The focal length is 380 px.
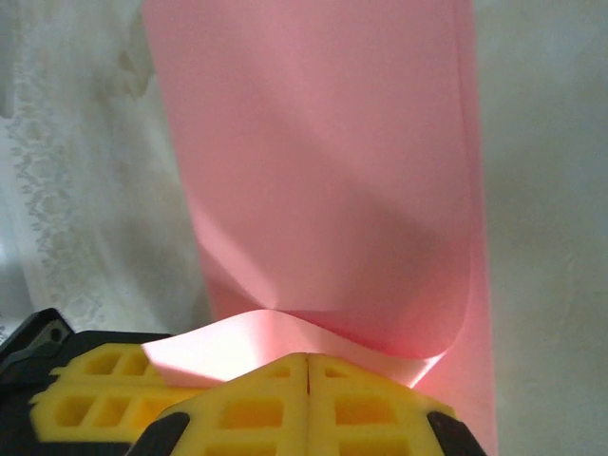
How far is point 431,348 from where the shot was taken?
0.247 ft

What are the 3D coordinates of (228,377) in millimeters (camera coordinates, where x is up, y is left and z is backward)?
(-45, 23, -115)

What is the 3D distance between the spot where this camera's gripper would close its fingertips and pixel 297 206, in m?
0.04

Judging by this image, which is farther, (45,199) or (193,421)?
(45,199)

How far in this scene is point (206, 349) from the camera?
0.375 feet

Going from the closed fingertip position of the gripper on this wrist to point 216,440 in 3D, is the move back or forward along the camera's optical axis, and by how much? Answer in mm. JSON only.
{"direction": "back", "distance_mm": 36}

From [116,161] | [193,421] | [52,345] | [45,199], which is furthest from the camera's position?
[45,199]

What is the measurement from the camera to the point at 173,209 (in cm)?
14.7

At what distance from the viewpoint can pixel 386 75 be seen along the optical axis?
0.07 m

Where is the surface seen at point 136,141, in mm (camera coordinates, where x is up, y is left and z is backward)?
(38, 71, -157)

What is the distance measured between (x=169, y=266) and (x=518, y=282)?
136 millimetres

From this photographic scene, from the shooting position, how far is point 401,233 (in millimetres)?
75

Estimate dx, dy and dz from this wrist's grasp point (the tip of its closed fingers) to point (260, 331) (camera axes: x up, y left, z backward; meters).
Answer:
(0.006, 0.013, -0.016)

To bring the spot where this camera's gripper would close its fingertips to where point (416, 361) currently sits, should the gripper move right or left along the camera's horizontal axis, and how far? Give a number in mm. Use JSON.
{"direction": "right", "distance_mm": 23}

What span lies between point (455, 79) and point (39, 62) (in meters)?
0.28

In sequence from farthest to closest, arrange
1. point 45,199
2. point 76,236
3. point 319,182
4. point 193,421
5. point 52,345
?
point 45,199 → point 76,236 → point 52,345 → point 319,182 → point 193,421

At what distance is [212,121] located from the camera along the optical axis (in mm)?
114

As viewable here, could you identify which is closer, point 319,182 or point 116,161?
point 319,182

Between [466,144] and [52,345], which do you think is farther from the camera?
[52,345]

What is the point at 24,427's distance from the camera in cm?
10.5

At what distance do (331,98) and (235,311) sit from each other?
7.9 centimetres

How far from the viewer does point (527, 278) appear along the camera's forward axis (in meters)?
0.06

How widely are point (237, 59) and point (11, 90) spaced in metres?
0.33

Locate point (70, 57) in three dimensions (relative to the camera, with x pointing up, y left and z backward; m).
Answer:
(0.091, 0.122, -0.193)

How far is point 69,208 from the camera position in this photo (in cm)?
26.2

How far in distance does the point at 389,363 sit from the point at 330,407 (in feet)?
0.07

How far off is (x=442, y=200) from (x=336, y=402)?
42 mm
